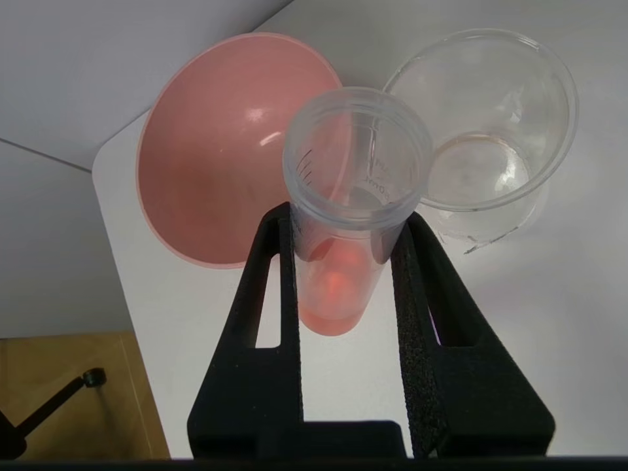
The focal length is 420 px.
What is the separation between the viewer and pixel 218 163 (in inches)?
12.69

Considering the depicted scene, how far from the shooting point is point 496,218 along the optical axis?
264 millimetres

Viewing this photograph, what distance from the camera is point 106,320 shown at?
0.839 meters

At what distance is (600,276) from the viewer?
24.0cm

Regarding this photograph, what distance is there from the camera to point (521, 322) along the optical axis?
0.251 meters

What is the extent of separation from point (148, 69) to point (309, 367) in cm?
27.4

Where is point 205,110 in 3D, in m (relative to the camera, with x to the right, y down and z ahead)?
(-0.079, -0.091, 0.304)

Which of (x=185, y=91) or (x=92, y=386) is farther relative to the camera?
(x=92, y=386)

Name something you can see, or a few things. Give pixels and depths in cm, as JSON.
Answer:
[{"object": "red-pigment test tube", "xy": [345, 216], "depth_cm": 9.4}]

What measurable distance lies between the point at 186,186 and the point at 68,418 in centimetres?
144.1

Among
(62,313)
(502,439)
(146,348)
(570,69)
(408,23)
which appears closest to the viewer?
(502,439)

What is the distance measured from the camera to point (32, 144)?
364mm

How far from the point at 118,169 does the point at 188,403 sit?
22.0cm

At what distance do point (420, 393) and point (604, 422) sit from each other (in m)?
0.213

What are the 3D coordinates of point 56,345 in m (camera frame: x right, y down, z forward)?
(-0.903, 0.384, 1.458)

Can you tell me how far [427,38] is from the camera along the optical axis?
0.983 ft

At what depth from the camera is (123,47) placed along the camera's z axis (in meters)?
0.321

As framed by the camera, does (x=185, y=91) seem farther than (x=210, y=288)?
No
